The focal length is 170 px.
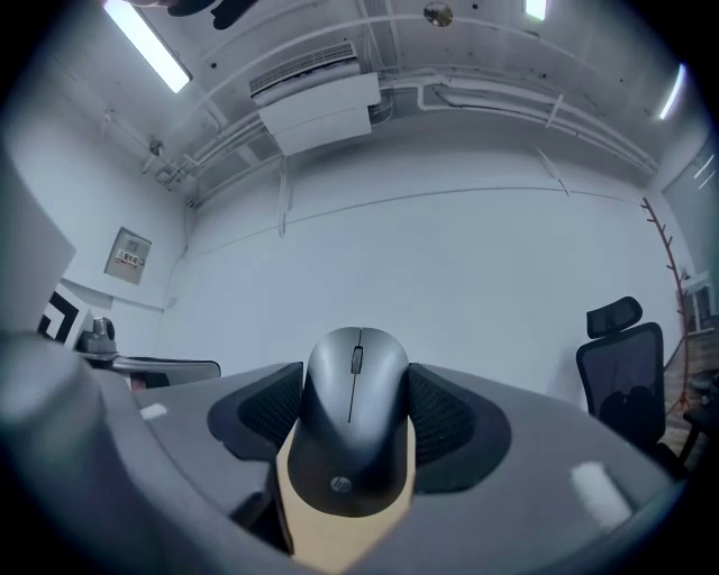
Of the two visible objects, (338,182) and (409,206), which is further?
(338,182)

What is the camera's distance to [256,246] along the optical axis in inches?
51.42

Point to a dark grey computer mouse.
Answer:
(354, 421)

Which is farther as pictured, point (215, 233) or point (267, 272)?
point (215, 233)

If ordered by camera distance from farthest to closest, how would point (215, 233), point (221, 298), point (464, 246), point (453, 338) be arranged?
point (215, 233) → point (221, 298) → point (464, 246) → point (453, 338)

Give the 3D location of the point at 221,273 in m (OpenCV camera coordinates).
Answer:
(-1.269, -0.096, 1.340)

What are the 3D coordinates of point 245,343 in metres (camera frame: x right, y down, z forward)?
(-0.815, 0.431, 1.067)

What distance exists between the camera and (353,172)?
1.298 metres

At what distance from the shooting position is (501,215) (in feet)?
2.934

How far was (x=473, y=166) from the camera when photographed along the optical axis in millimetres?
1053

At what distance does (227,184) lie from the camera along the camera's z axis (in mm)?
1655

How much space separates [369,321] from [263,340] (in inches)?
28.87

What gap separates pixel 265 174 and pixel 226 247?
0.929 metres

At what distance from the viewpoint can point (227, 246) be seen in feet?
4.682

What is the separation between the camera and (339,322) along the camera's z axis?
95.0 cm

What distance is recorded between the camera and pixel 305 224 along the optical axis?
1.243m

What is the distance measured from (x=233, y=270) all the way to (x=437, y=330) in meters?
1.632

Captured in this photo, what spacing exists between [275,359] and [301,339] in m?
0.237
